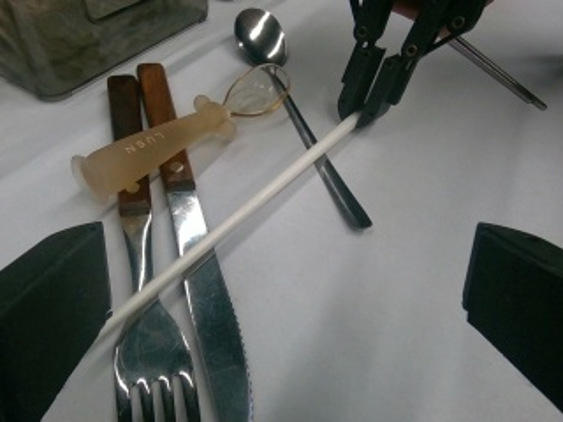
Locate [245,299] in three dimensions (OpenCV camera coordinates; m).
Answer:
(-0.014, 0.033, 0.143)

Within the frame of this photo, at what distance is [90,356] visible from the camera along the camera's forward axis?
0.119 m

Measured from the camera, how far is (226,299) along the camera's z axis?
13.8 cm

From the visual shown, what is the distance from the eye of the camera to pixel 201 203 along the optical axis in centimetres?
16.9

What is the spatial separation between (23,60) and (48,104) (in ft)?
0.077

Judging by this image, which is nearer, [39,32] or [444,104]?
[39,32]

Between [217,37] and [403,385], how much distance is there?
0.799ft

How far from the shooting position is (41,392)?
0.065 metres

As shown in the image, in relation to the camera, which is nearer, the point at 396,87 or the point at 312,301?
the point at 312,301

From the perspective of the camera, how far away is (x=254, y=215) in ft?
0.558

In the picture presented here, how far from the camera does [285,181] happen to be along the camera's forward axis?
7.34 inches

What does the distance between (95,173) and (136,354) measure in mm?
67

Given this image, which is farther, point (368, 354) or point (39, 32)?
point (39, 32)

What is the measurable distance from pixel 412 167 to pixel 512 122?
0.329 ft

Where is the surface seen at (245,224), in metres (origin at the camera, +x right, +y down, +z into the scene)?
(-0.016, 0.006, 0.166)

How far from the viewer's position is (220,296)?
139 millimetres

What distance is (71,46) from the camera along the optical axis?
18.8 cm
